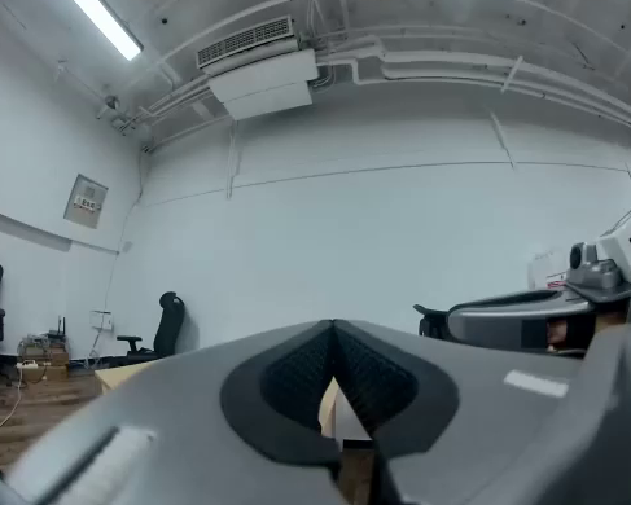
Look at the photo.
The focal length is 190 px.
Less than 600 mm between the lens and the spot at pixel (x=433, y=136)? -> no
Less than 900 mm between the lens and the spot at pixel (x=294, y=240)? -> no
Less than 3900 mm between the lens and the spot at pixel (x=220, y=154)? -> yes
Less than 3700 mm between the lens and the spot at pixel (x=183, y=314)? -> yes
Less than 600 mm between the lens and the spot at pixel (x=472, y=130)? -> no
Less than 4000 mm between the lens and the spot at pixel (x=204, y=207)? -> yes
